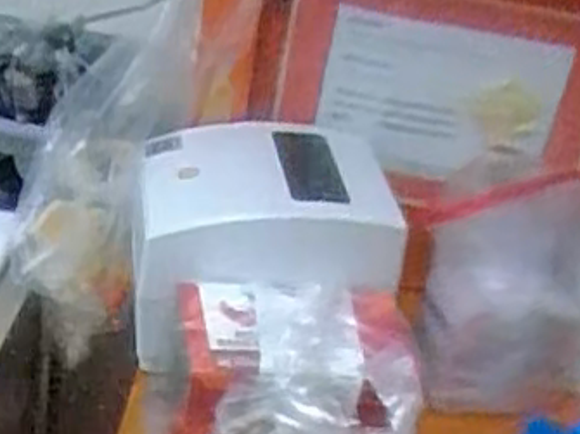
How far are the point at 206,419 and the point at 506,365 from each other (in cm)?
30.0

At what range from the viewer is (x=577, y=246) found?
909 millimetres

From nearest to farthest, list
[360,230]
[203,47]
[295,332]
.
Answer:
[295,332] < [360,230] < [203,47]

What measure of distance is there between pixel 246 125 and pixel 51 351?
1.034ft

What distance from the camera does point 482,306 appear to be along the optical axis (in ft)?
2.99

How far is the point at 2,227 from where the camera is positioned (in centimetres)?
108.9

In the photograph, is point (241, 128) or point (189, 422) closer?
point (189, 422)

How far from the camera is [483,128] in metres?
1.09

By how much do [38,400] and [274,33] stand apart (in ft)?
1.61

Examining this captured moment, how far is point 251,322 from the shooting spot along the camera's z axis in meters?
0.81

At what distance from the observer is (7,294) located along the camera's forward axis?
3.064 feet

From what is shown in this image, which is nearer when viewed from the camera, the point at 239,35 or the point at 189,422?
the point at 189,422

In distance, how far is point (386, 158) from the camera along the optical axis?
45.45 inches

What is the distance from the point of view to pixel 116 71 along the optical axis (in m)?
1.07

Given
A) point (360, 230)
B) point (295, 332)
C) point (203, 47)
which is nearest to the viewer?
point (295, 332)

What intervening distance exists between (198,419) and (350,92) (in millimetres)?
416

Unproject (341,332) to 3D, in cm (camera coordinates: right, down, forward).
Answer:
(3.9, 8.8, 79.3)

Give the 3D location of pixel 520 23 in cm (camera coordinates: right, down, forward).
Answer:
(29.6, -24.7, 138.4)

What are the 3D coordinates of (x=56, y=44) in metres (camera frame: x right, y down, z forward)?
(-0.258, -0.190, 1.180)

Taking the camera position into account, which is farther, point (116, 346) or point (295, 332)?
point (116, 346)

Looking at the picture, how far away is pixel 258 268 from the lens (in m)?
0.95

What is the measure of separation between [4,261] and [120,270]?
10.8cm

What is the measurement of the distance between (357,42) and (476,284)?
10.44 inches
